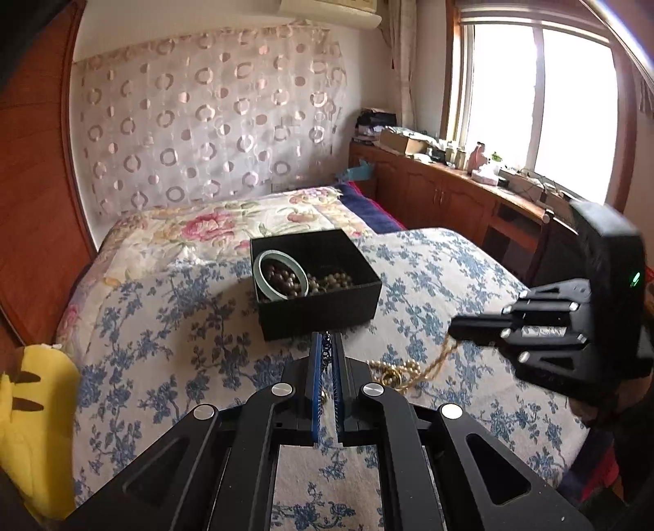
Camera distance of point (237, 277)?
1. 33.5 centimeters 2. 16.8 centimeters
1
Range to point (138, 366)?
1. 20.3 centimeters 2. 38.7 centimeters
1
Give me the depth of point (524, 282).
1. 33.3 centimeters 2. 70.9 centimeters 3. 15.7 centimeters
2
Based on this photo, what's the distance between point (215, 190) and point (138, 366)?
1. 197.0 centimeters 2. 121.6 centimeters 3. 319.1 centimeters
1
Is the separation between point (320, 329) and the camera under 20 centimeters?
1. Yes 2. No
2
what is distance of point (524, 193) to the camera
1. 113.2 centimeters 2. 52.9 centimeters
1
